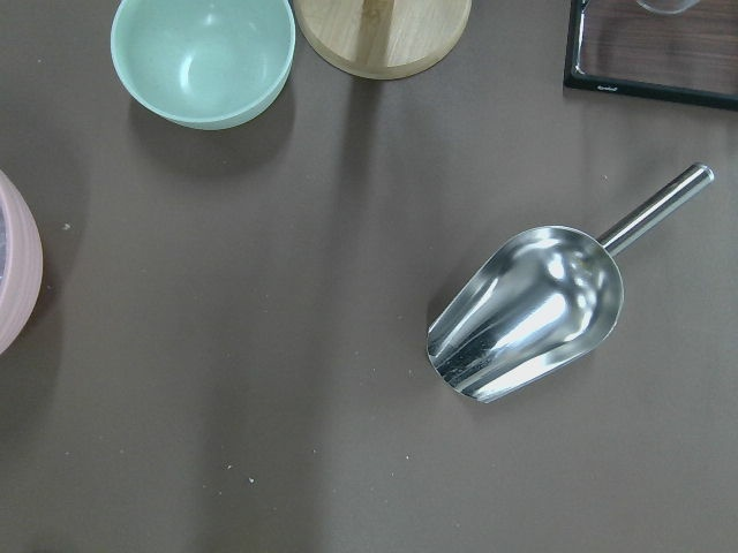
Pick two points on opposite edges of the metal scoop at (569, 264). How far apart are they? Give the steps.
Real size ≈ 9.1 cm
Edge pixels: (549, 225), (607, 337)
Size in pixels = √((607 - 549)² + (337 - 225)²) = 126 px
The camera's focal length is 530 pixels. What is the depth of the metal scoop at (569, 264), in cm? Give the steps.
Depth = focal length · real size / size in pixels = 530 · 9.1 / 126 = 38.3 cm
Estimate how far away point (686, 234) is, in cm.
42.7
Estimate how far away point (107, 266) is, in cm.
42.1
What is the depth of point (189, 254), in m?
0.423
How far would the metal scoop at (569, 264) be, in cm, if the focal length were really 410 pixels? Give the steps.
Depth = focal length · real size / size in pixels = 410 · 9.1 / 126 = 29.6 cm
